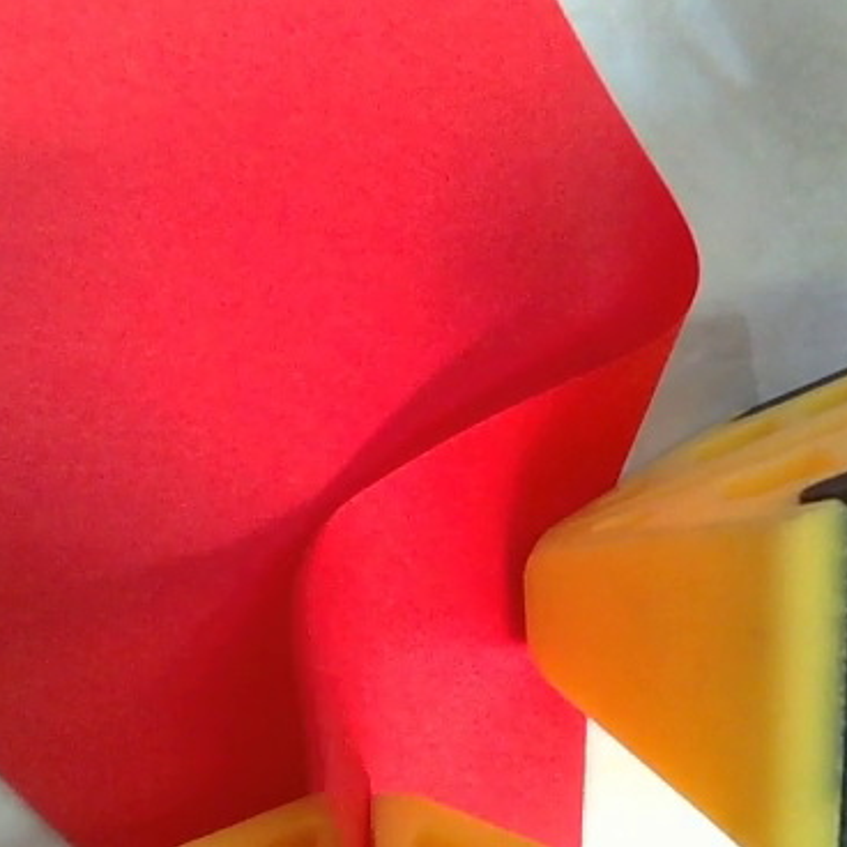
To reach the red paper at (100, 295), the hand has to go left.
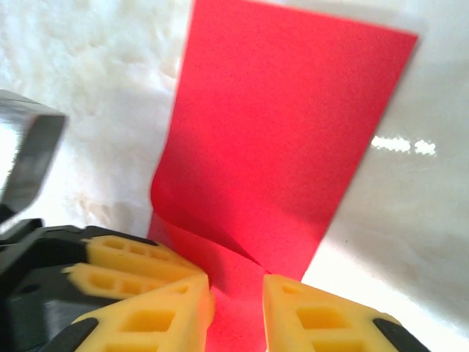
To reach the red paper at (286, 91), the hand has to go right.
